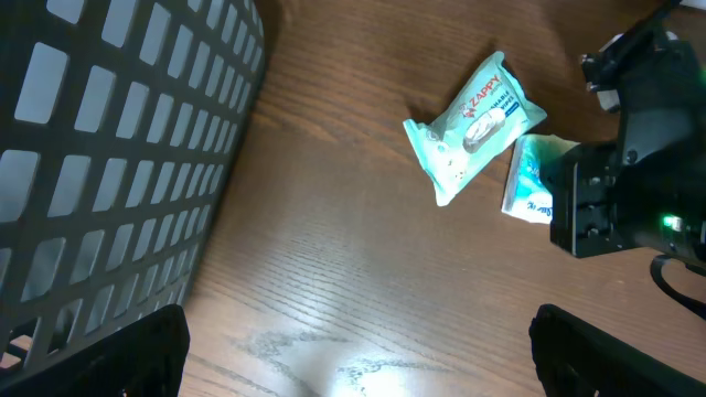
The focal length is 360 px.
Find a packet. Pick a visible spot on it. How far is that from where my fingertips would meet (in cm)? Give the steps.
Where the fingertips would meet: at (353, 326), depth ≈ 9.5 cm
Packet: at (491, 115), depth ≈ 29.8 cm
Forward = object depth - fingertip depth = 29.8 - 9.5 = 20.3 cm
Right of the fingertips ≈ 11.3 cm
Down from the fingertips ≈ -10.4 cm
Total distance = √(forward² + right² + down²) = √(20.3² + 11.3² + (-10.4)²) = 25.5 cm
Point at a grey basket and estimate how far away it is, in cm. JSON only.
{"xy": [130, 73], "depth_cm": 15.7}
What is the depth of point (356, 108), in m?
0.34
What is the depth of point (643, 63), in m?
0.20
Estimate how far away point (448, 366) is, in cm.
34.7
